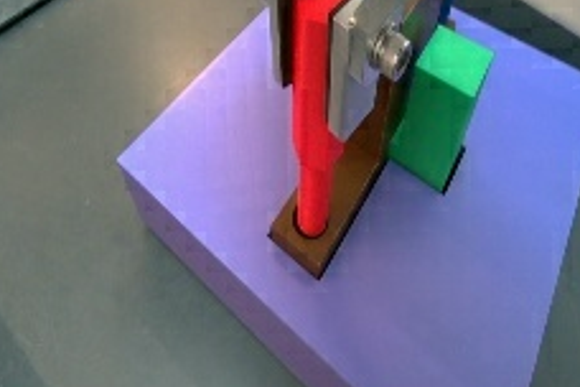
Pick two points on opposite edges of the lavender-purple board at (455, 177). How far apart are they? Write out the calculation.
Actual size: about 24.4 cm
Endpoints: (278, 355), (566, 67)
Size in pixels = sqrt((566 - 278)^2 + (355 - 67)^2) = 407 px
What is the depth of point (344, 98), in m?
0.14
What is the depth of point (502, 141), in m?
0.24
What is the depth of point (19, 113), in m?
0.33
